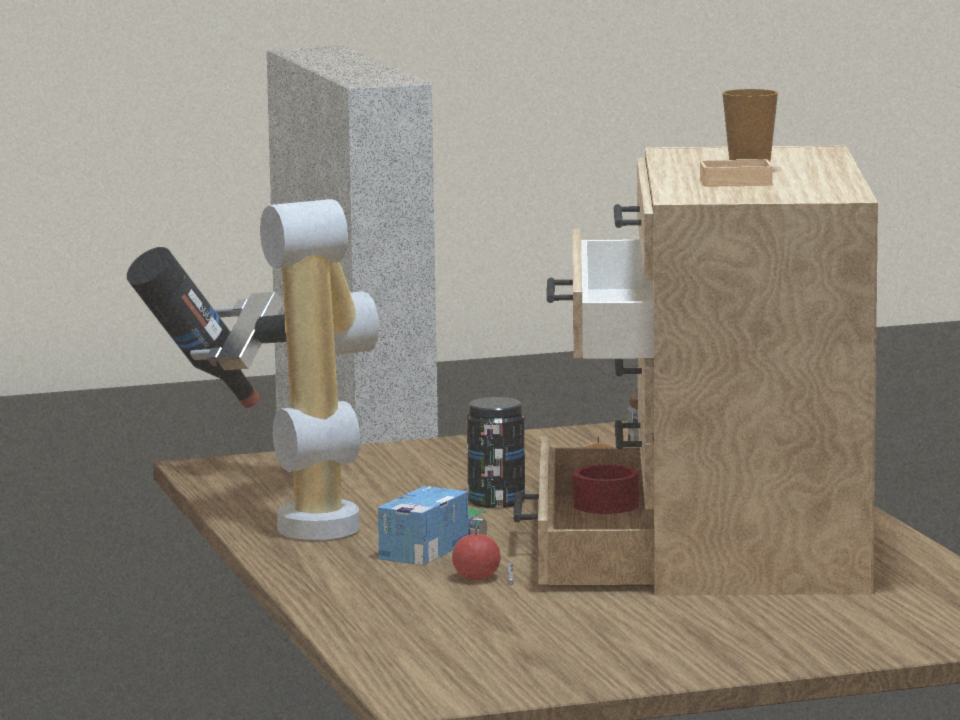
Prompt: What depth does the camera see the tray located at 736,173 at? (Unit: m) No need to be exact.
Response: 4.2 m

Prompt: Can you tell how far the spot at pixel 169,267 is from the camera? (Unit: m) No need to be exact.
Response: 4.7 m

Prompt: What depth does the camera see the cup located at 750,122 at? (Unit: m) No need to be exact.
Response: 4.3 m

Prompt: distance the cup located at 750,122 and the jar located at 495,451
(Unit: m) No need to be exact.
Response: 0.6 m

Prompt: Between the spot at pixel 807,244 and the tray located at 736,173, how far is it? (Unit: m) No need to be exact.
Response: 0.2 m

